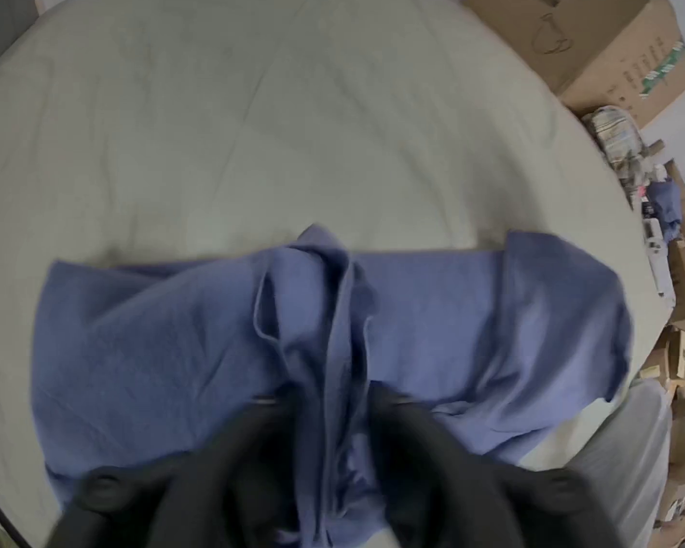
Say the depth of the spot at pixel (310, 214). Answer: approx. 16.7 cm
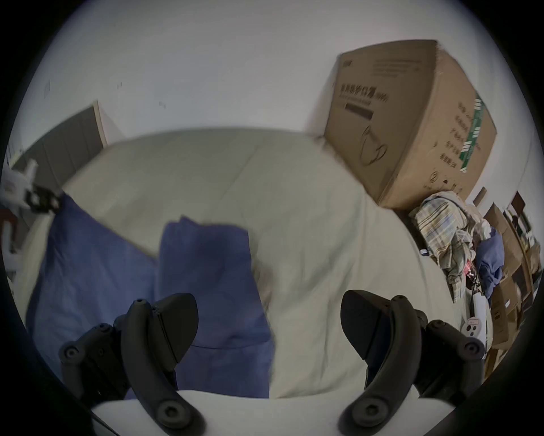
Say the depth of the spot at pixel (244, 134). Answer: approx. 63.0 cm
